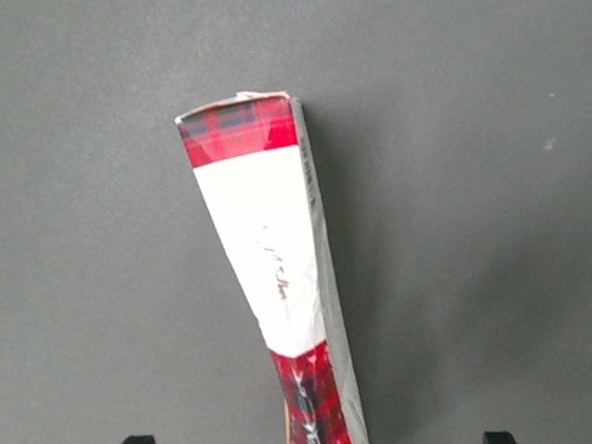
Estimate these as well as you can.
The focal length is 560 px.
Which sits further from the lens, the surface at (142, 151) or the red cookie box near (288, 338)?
surface at (142, 151)
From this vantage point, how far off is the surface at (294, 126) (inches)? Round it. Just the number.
8
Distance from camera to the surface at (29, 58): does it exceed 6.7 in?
yes
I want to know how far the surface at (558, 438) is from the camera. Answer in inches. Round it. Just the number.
13
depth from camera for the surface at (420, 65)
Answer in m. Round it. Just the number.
0.29
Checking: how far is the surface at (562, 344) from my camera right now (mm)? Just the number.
309
